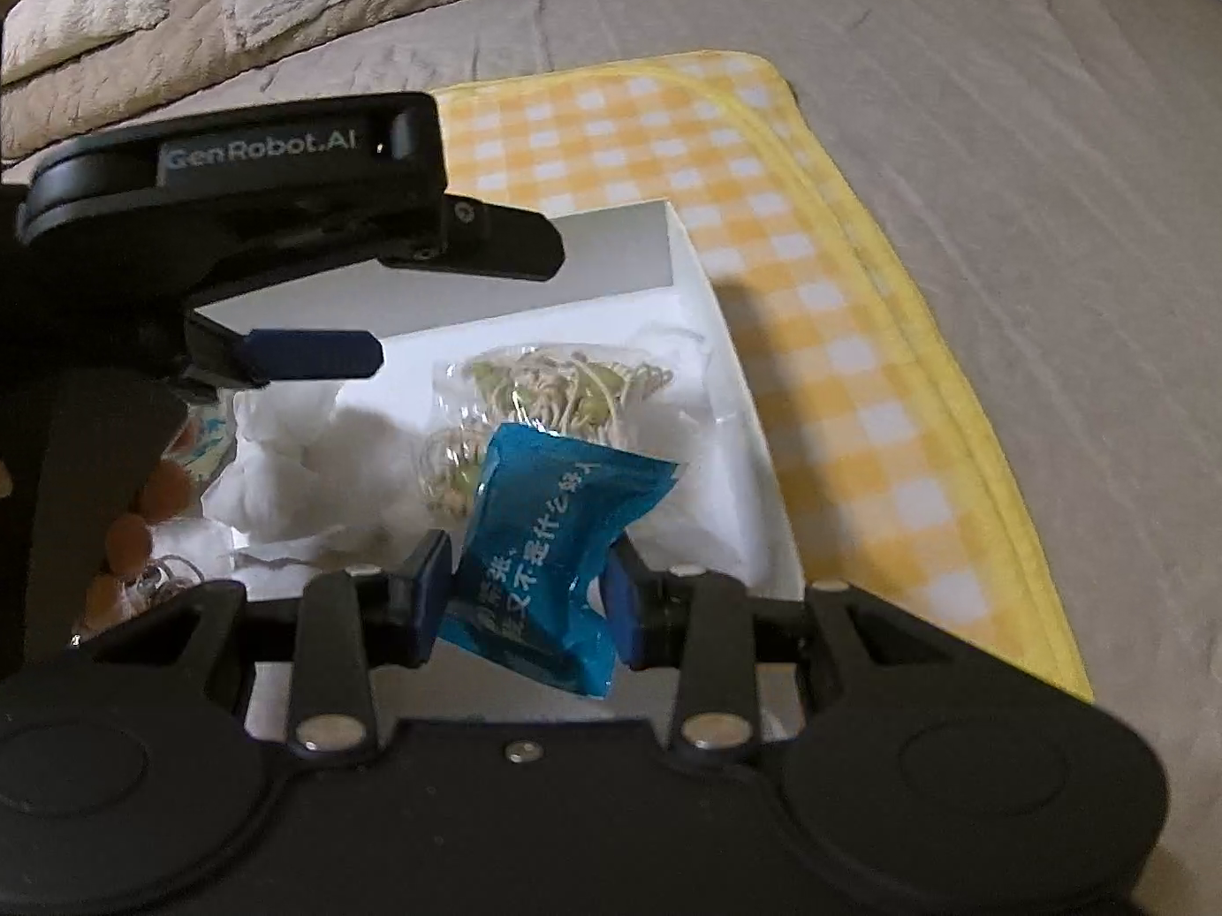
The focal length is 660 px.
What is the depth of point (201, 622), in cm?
7.4
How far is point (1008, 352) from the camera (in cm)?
24.2
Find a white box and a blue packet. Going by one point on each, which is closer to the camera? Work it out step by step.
White box: at (630, 276), depth ≈ 30.8 cm
Blue packet: at (557, 499), depth ≈ 12.5 cm
Comparison: 12.5 < 30.8
Closer: blue packet
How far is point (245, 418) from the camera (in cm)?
26.1
